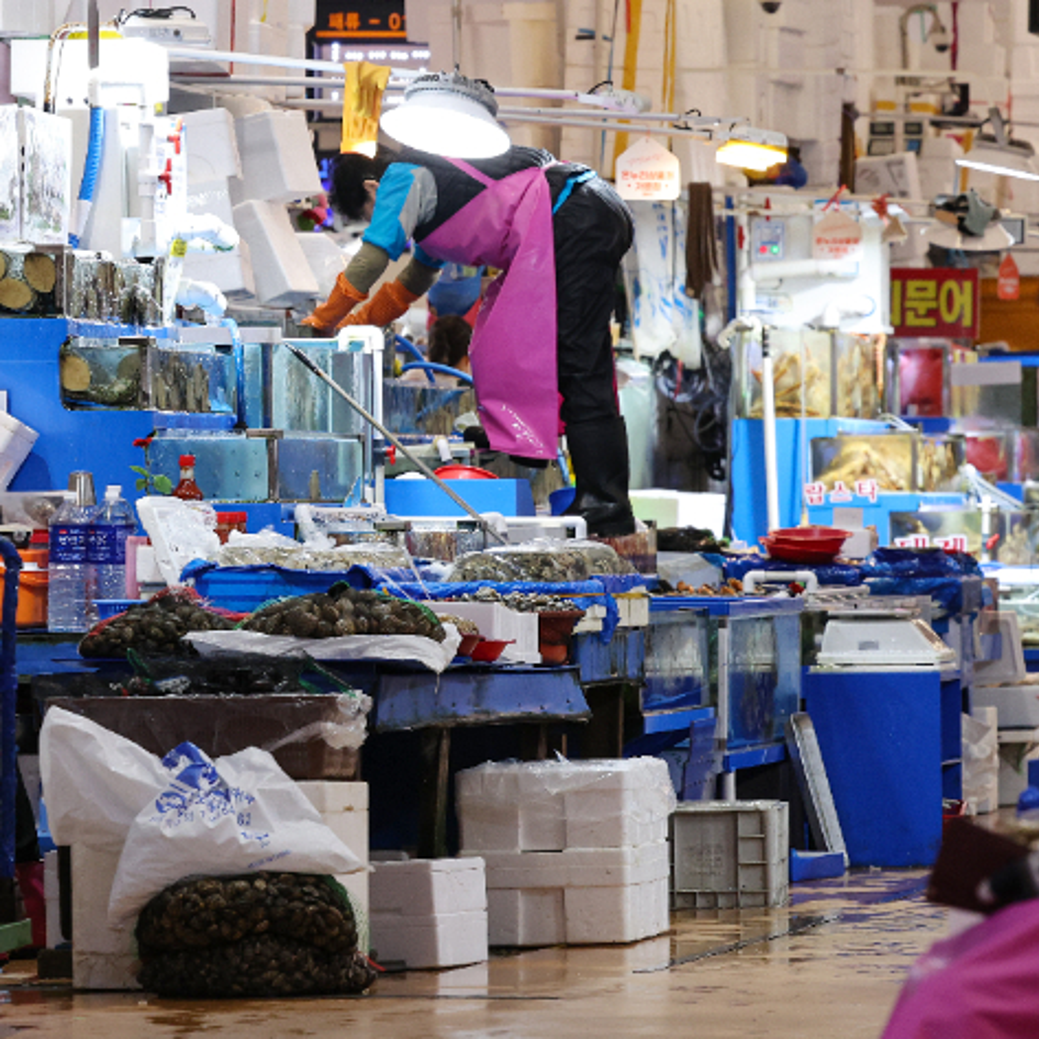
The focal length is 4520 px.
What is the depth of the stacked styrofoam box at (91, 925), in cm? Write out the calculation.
Edges: (102, 847), (106, 989)
Real span ≈ 36.6 cm
Apparent span = √((106 - 102)² + (989 - 847)²) = 142 px
Depth = focal length × real span / apparent span = 4520 × 36.6 / 142 = 1165.0 cm
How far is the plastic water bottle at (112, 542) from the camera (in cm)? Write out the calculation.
Edges: (118, 485), (102, 599)
Real span ≈ 35.9 cm
Apparent span = √((118 - 102)² + (599 - 485)²) = 115 px
Depth = focal length × real span / apparent span = 4520 × 35.9 / 115 = 1411.0 cm
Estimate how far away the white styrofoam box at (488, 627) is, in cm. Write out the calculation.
Edges: (428, 607), (535, 614)
Real span ≈ 31.5 cm
Apparent span = √((535 - 428)² + (614 - 607)²) = 107 px
Depth = focal length × real span / apparent span = 4520 × 31.5 / 107 = 1330.7 cm
